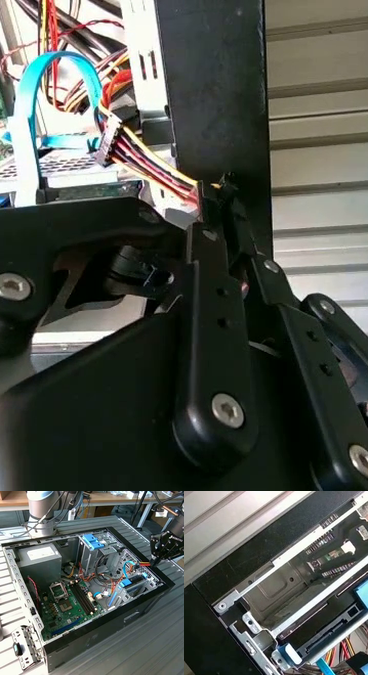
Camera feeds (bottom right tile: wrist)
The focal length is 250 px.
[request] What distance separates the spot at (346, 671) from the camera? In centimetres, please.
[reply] Somewhere near 28.5 centimetres.
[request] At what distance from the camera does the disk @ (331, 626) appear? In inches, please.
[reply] Looks like 7.8 inches.
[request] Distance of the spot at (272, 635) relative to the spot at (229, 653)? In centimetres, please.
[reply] roughly 3.8 centimetres
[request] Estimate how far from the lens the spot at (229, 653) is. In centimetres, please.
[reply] About 15.9 centimetres.
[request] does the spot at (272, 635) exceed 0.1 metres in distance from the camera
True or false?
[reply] true
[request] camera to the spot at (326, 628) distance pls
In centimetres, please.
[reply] It's roughly 19.6 centimetres from the lens.
